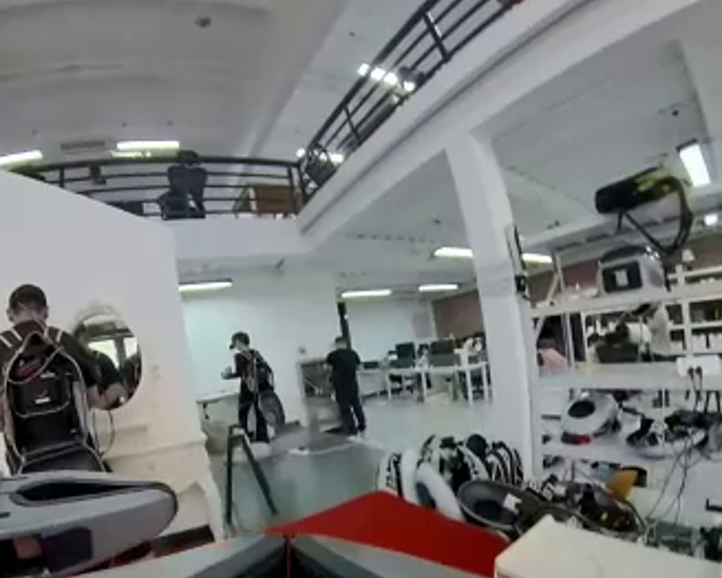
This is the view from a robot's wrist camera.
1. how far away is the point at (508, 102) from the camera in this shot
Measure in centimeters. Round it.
200 cm
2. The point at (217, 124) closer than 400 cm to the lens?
no
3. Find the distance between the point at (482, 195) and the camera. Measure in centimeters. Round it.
221 cm
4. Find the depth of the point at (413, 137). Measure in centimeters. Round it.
266 cm
